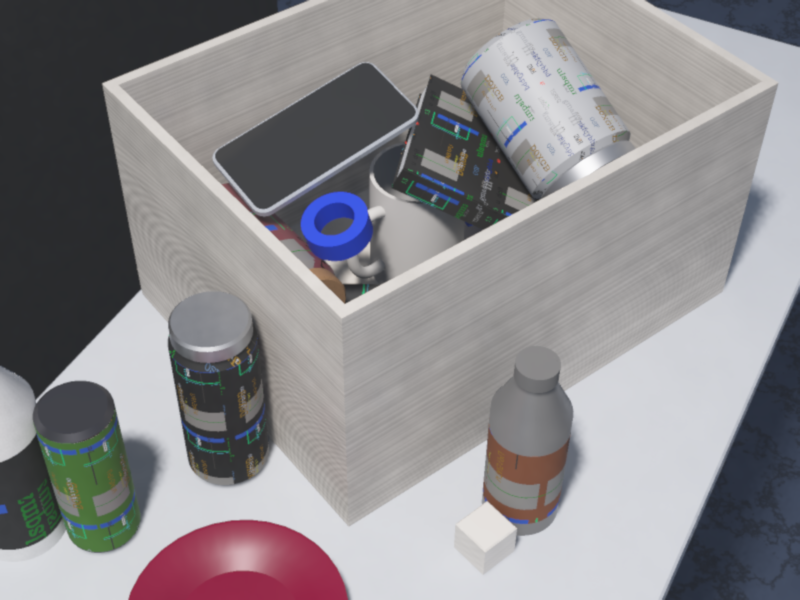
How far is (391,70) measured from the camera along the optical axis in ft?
3.665

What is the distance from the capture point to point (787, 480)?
6.741 feet

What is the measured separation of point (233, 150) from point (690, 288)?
391mm

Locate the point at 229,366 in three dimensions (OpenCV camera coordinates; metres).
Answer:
(-0.115, 0.045, 0.862)

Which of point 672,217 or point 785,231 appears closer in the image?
point 672,217

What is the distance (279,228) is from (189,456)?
0.621 ft

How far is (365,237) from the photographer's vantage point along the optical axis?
3.189 ft

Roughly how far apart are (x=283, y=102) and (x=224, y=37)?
92 millimetres

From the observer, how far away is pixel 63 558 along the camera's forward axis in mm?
911

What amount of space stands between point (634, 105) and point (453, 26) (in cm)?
17.9

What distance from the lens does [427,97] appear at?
3.416 ft

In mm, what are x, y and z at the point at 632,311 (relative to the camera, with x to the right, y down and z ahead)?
(185, 9, 1018)

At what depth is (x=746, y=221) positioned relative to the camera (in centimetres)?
117.0

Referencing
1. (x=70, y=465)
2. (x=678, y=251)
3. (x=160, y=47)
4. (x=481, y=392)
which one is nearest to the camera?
(x=70, y=465)

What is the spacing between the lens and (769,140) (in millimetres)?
1253

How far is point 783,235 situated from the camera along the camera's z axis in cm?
115.7

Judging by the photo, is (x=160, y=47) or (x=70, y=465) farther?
(x=160, y=47)
